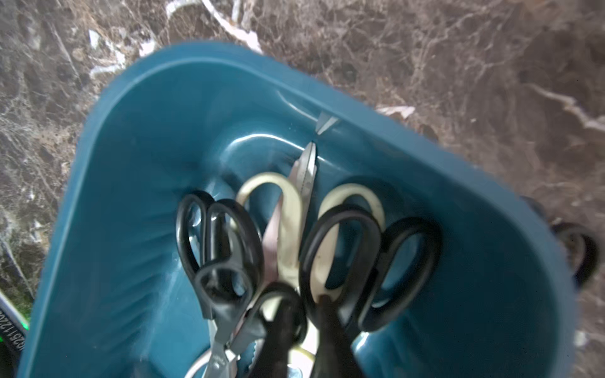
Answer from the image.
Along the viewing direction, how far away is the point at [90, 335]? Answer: I'd say 4.4 in.
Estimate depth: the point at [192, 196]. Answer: Looks like 4.6 in.
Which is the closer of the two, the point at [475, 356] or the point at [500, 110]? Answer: Closer: the point at [475, 356]
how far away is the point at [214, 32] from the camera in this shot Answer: 5.0 in from the camera.
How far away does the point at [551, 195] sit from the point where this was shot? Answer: 4.3 in, roughly.
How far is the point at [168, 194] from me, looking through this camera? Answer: The depth is 4.5 in.
